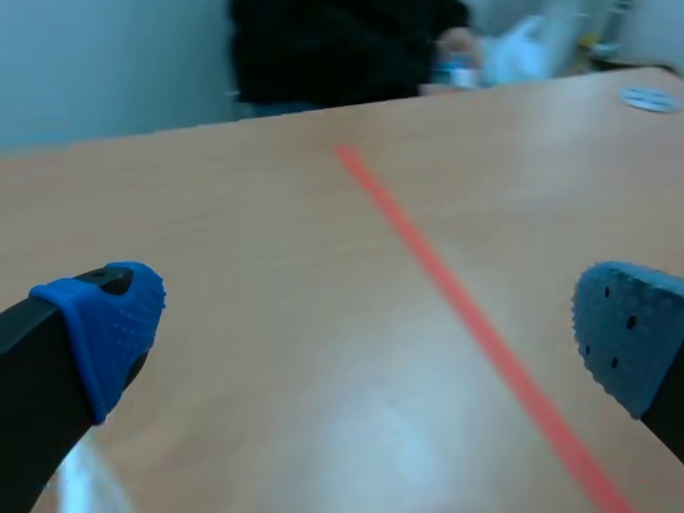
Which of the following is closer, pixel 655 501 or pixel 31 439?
pixel 31 439

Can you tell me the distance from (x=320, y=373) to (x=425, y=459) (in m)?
0.088

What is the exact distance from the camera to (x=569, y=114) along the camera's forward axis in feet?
2.126

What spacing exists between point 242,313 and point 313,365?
2.83 inches

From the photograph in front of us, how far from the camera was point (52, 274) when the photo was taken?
41.0cm

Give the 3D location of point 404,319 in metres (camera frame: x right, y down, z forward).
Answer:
(0.047, 0.048, 0.394)

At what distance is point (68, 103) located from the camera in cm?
86.9

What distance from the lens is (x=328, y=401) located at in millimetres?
339

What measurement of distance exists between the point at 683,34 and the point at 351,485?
69.96 inches

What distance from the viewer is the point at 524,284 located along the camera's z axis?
42.7cm

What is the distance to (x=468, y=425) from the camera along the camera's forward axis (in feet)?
1.088

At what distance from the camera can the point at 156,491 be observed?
11.42 inches

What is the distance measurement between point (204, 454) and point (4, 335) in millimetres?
260

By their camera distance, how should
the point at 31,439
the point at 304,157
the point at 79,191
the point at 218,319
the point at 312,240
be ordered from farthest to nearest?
the point at 304,157 → the point at 79,191 → the point at 312,240 → the point at 218,319 → the point at 31,439

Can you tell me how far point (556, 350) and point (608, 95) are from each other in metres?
0.465

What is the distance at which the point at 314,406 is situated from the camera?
33.5cm

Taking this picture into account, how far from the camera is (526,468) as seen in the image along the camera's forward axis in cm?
31.2

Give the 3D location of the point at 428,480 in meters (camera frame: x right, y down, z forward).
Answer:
(0.051, 0.132, 0.304)

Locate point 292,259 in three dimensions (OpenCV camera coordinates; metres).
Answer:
(-0.042, 0.002, 0.436)

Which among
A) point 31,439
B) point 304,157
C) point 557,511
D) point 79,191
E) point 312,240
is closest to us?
point 31,439

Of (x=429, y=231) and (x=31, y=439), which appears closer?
(x=31, y=439)

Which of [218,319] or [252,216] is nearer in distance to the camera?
[218,319]

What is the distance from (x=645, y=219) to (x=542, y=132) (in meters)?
0.167
